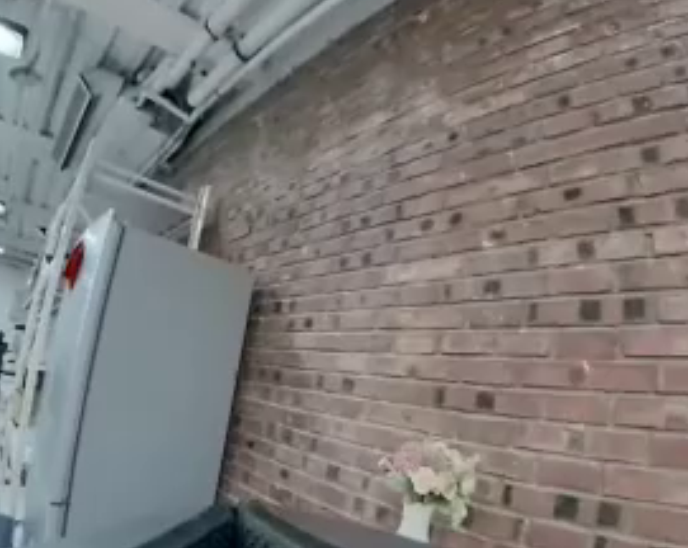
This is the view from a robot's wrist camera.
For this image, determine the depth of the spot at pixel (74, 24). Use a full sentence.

From the lens, the spot at pixel (74, 24) is about 180.2 cm away.

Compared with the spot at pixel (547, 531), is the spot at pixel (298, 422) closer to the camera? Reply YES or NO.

NO.

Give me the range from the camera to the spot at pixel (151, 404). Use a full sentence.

The spot at pixel (151, 404) has a depth from the camera of 102.4 cm.

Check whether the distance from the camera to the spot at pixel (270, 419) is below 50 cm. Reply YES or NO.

NO.

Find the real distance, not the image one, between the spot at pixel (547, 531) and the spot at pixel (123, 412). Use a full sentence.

As the crow flies, the spot at pixel (547, 531) to the spot at pixel (123, 412) is 109.2 cm.

